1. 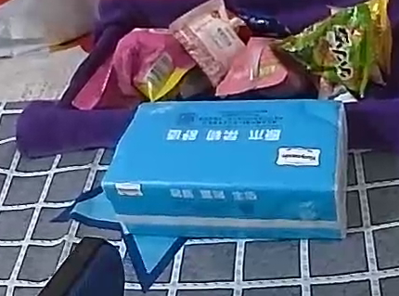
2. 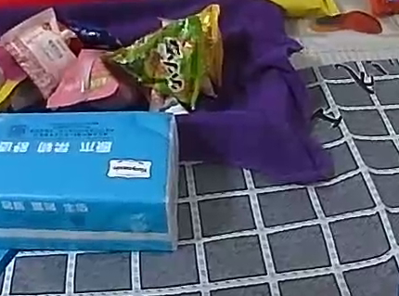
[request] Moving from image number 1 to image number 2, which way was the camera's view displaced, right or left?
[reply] Right
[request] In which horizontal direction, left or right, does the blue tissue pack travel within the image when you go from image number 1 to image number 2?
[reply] Left
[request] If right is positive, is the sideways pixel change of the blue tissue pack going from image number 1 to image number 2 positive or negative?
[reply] Negative
